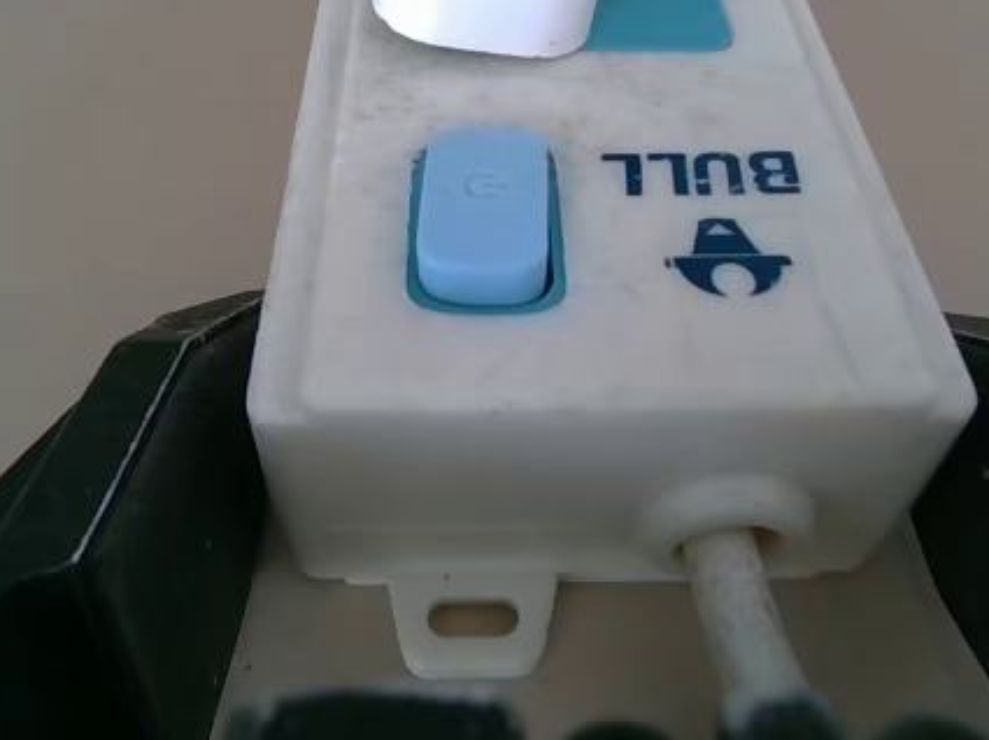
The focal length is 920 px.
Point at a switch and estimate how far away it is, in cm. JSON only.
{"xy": [482, 219], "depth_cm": 7.7}
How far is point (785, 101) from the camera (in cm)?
9.2
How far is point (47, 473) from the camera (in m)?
0.062
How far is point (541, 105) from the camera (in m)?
0.091
